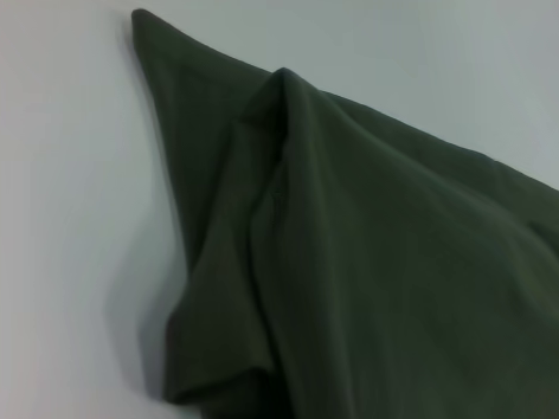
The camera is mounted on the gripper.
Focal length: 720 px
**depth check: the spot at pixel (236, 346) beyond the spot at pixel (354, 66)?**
no

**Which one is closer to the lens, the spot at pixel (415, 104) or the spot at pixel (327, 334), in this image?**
the spot at pixel (327, 334)

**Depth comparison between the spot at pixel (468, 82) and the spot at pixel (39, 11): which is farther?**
the spot at pixel (468, 82)

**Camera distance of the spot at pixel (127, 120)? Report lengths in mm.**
266 millimetres

